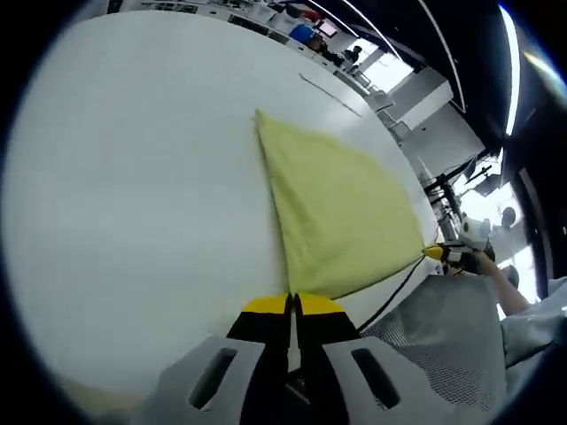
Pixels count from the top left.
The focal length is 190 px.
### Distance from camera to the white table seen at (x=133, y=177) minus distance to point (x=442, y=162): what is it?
-325.8 cm

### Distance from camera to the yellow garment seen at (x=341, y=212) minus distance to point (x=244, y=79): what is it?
-4.7 cm

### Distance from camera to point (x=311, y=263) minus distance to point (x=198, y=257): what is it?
4.1 cm

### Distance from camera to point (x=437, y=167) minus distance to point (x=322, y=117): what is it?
314.2 cm

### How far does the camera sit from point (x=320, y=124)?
30.8 cm

